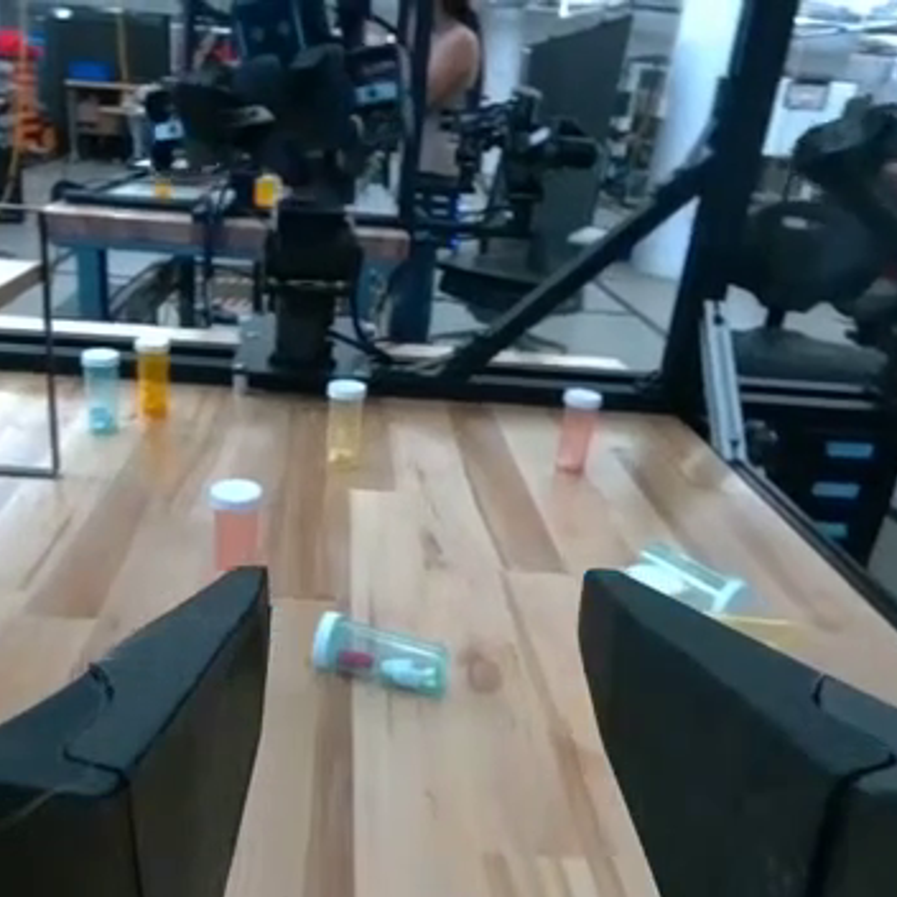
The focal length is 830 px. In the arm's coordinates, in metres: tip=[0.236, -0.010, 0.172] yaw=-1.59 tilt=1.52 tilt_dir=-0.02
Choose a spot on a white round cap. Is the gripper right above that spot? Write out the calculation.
White round cap: at (238, 495)
Spot straight below the gripper: below the picture
Error right in the picture ≈ -0.070 m
Error up in the picture ≈ 0.305 m
Picture right, in the arm's axes = (cos(yaw), sin(yaw)) = (cos(-1.59), sin(-1.59)) = (-0.019, -1.000)
Picture up, in the arm's axes = (-sin(yaw), cos(yaw)) = (1.000, -0.019)
Move = error right × picture right + error up × picture up = -0.070 × (-0.019, -1.000) + 0.305 × (1.000, -0.019) = (0.306, 0.064) m
New position = tip + move = (0.236, -0.010) + (0.306, 0.064) = (0.542, 0.054) m
Length of the move = √(0.306² + 0.064²) = 0.313 m
Lined up (within 0.02 m)? 0.313 ≥ 0.02, so no
